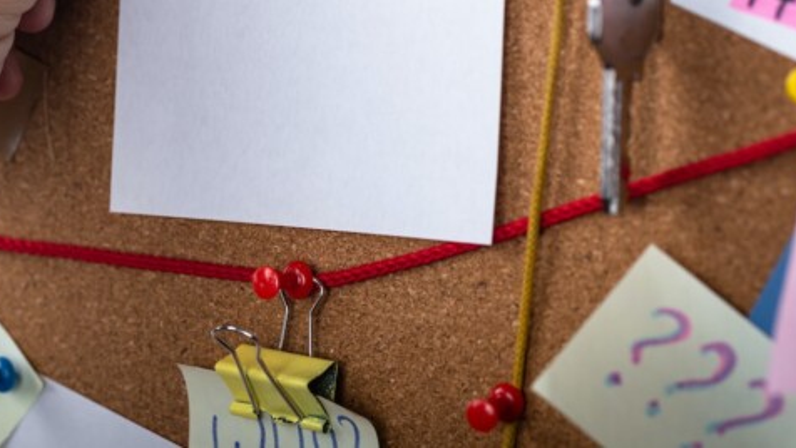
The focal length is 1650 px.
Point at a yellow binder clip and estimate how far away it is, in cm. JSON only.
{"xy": [278, 376], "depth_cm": 37.0}
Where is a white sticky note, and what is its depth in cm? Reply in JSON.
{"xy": [321, 10], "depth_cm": 36.6}
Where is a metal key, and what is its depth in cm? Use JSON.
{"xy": [621, 62], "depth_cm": 33.0}
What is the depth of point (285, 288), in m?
0.373
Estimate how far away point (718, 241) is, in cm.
33.4
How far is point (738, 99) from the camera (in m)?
0.331
